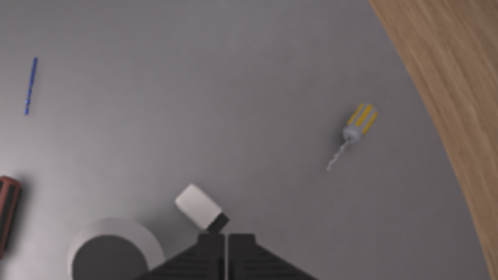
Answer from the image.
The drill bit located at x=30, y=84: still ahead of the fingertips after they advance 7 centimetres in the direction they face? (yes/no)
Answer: yes
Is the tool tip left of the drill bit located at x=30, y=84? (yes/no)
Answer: no
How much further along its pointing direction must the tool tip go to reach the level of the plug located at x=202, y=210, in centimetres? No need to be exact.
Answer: 15
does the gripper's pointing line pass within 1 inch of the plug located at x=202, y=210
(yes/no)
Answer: no
